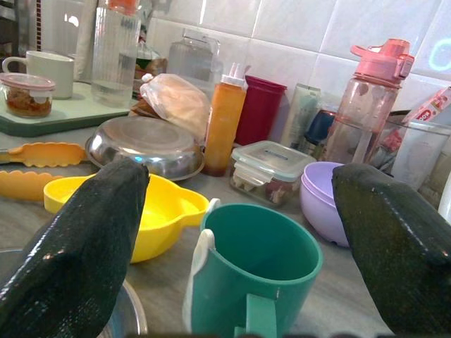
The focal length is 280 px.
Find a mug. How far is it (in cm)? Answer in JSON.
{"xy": [263, 302], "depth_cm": 14.6}
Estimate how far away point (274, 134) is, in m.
0.715
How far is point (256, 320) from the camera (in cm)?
13.6
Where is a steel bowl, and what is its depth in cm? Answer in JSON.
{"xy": [153, 142], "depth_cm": 41.1}
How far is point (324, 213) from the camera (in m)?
0.341
